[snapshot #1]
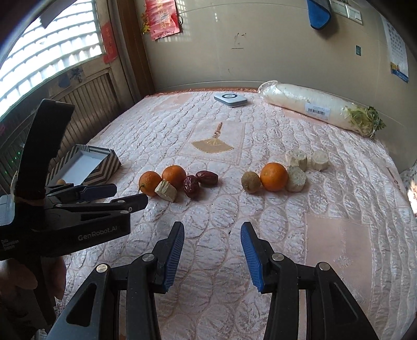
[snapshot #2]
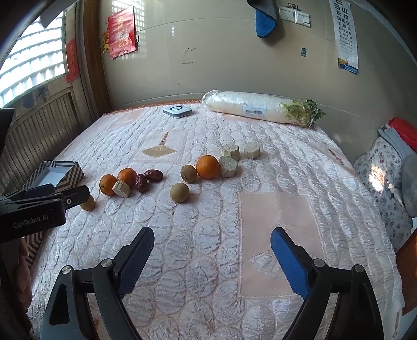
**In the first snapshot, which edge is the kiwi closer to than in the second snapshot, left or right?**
right

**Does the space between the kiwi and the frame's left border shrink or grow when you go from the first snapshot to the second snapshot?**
shrink

